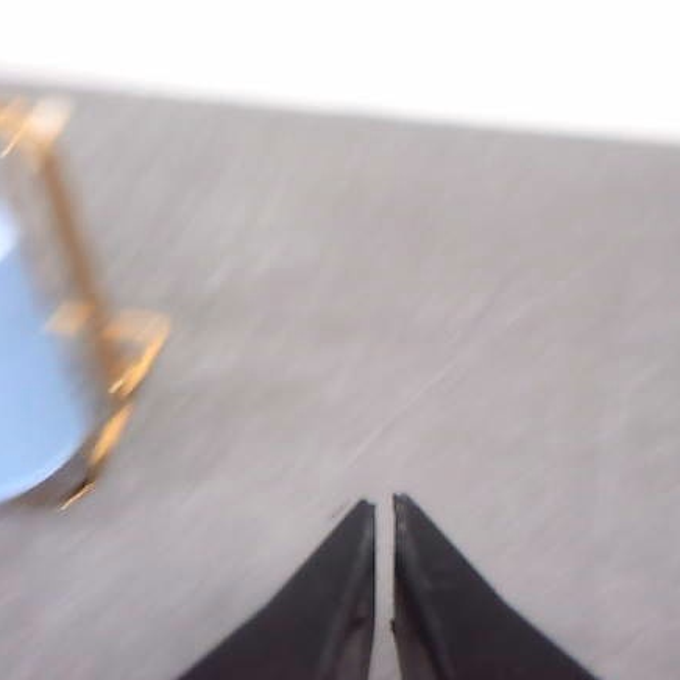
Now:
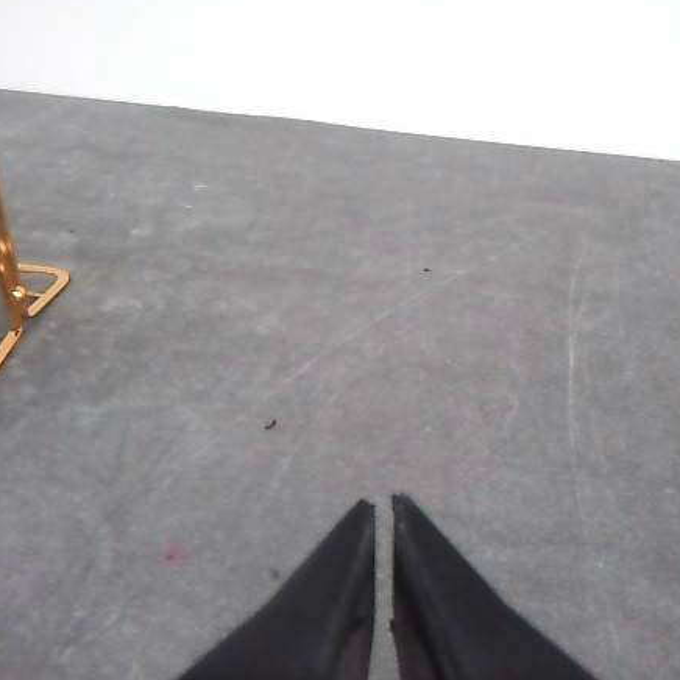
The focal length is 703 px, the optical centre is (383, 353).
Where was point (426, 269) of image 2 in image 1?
[485, 311]
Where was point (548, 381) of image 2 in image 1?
[586, 456]
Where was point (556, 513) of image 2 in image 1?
[579, 611]
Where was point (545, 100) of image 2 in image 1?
[614, 87]
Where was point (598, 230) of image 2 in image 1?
[656, 252]
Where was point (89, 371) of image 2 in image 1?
[182, 453]
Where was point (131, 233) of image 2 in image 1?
[209, 280]
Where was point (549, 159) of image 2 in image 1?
[616, 149]
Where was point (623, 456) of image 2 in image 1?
[647, 546]
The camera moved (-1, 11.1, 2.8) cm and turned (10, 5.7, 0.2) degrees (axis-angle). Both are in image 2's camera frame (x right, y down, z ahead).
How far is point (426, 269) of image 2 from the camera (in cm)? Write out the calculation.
In image 1: (485, 311)
Lens distortion: small
With the camera's turn undone = (485, 311) rotated by (-10, -5.7, -0.2) degrees = (415, 434)
Shift in y = 434 − 269 = 165 px
Pixels from centre = 434 − 353 = 81 px
Depth = (focal length × move down − pixels from centre × move ahead) ÷ shift = (703 × 11.1 − 81 × 2.8) ÷ 165 = (7803.3 − 226.8) ÷ 165 = 7576.5 ÷ 165 = 45.9 cm
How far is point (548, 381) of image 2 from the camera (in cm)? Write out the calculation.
In image 1: (586, 456)
Lens distortion: small
With the camera's turn undone = (586, 456) rotated by (-10, -5.7, -0.2) degrees = (519, 581)
Shift in y = 581 − 381 = 200 px
Pixels from centre = 581 − 353 = 228 px
Depth = (focal length × move down − pixels from centre × move ahead) ÷ shift = (703 × 11.1 − 228 × 2.8) ÷ 200 = (7803.3 − 638.4) ÷ 200 = 7164.9 ÷ 200 = 35.8 cm
